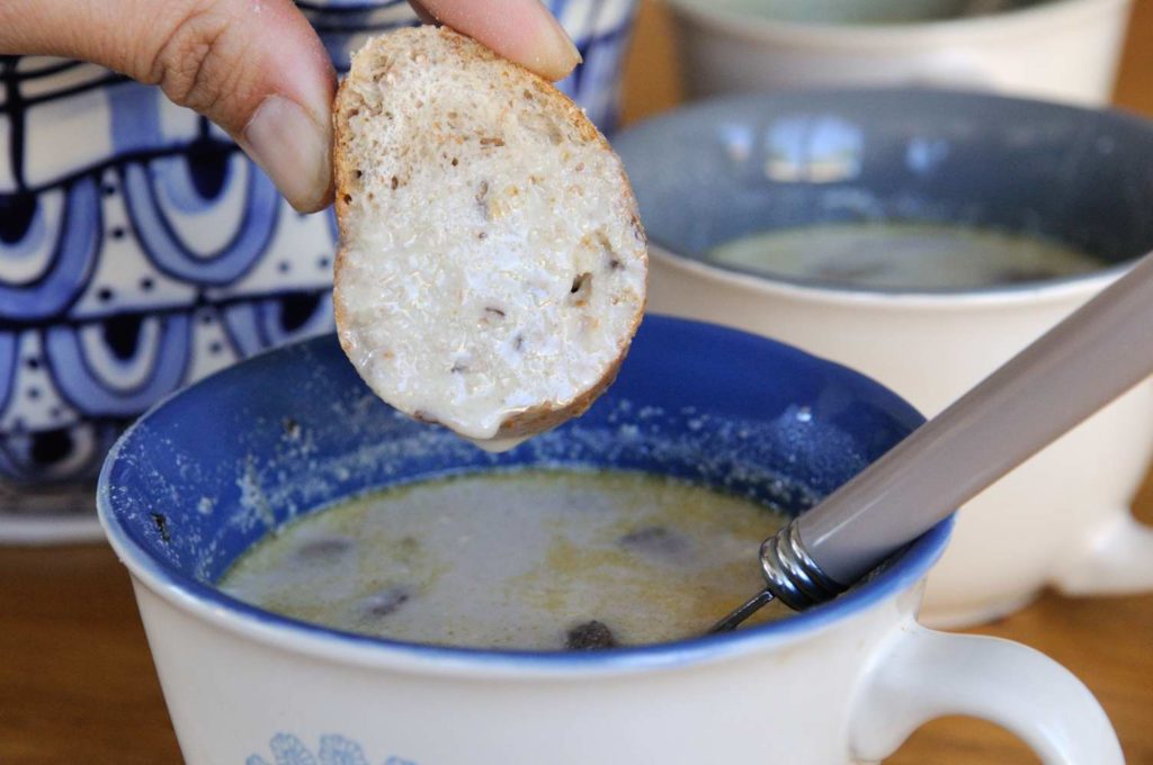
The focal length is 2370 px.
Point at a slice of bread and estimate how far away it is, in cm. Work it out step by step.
Location: (479, 237)
Edges: (413, 30), (537, 431)
Apparent size = sqrt((537 - 413)^2 + (431 - 30)^2) = 420 px
Actual size ≈ 6.2 cm
Depth = focal length * actual size / apparent size = 2370 * 6.2 / 420 = 35.0 cm
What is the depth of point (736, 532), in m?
0.388
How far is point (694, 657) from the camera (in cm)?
29.0
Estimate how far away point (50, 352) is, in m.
0.404
